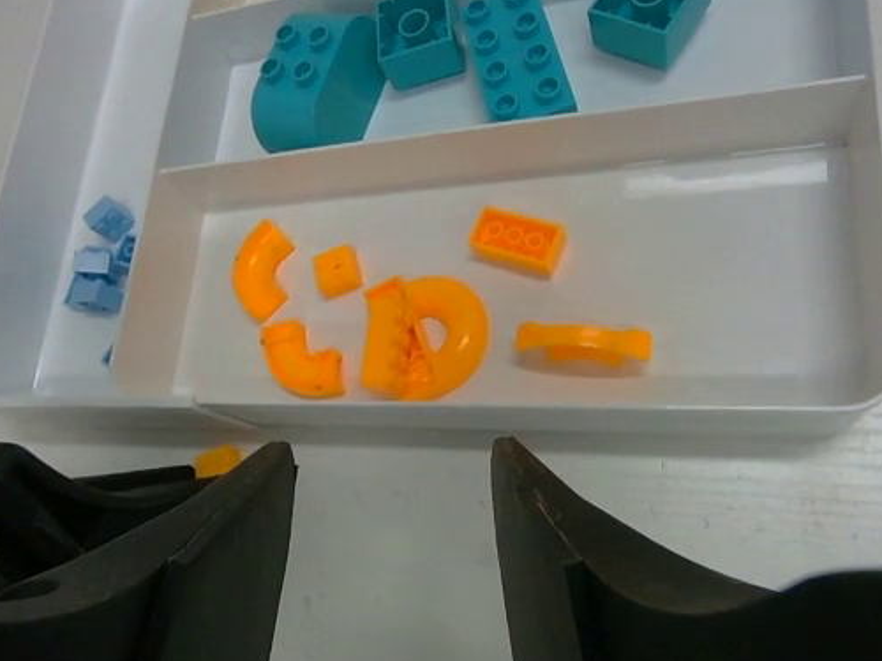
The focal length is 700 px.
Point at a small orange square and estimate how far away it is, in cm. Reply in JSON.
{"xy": [336, 267], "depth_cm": 27.5}
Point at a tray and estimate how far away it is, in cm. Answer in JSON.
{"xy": [717, 187], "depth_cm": 23.9}
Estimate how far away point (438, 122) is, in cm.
28.8
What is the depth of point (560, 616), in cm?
7.9
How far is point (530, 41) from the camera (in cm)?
26.0
